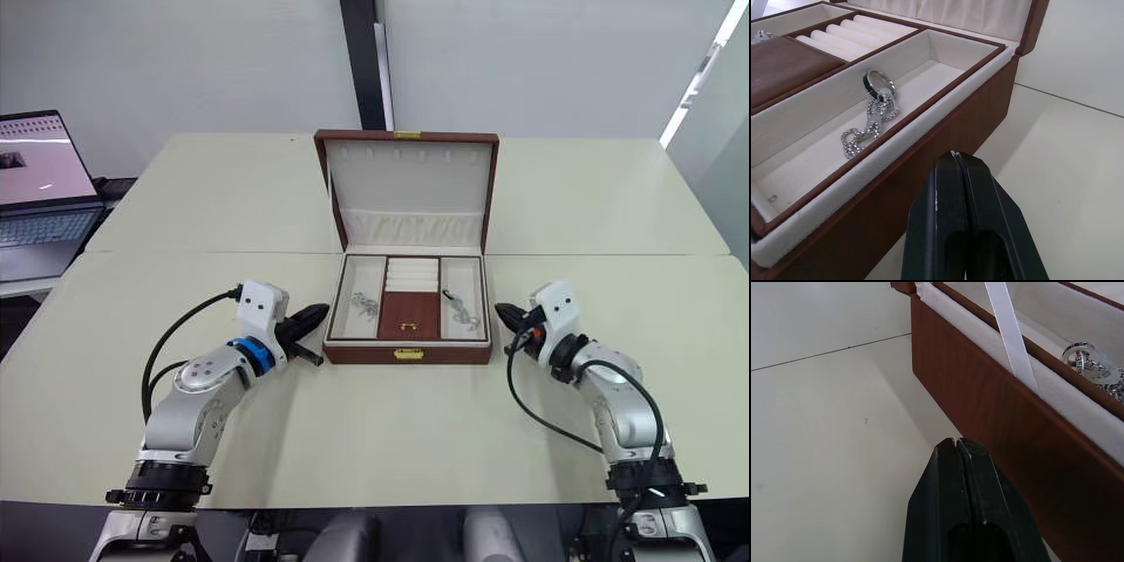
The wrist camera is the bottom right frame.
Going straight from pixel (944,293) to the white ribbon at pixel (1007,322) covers 4.8 centimetres.
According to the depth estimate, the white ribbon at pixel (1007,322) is 8.5 centimetres from the camera.
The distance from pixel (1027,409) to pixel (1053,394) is 1.1 centimetres.
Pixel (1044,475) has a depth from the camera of 8.6 centimetres.
